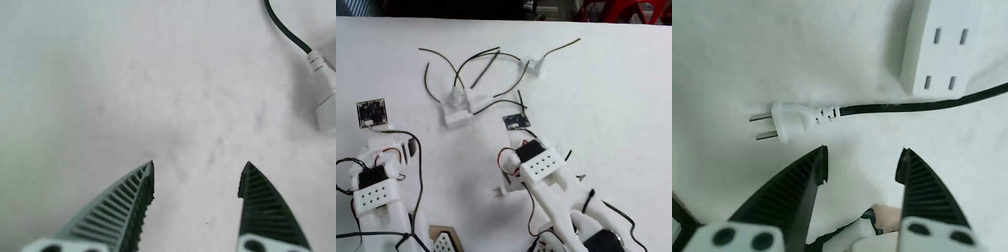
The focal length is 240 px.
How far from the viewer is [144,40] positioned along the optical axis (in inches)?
7.85

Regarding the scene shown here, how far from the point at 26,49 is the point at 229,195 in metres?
0.205

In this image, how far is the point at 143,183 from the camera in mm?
112

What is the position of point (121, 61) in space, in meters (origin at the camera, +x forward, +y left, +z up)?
(0.197, 0.039, 0.055)

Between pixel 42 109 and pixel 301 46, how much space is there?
8.17 inches

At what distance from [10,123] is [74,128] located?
55 millimetres

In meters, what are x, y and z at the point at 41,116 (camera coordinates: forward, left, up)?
(0.191, 0.102, 0.009)

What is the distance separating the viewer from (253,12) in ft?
0.630

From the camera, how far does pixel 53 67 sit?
7.86 inches

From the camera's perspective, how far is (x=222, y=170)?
171 mm

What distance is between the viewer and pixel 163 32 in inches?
7.84

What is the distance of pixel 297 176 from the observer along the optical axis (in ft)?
0.536

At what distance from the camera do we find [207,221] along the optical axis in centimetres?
16.6

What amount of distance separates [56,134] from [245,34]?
16.9cm

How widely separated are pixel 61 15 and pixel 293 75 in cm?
20.1

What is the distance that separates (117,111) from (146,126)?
2.6cm

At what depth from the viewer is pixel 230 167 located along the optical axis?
0.559 ft

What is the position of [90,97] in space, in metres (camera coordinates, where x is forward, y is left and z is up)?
(0.192, 0.063, 0.024)
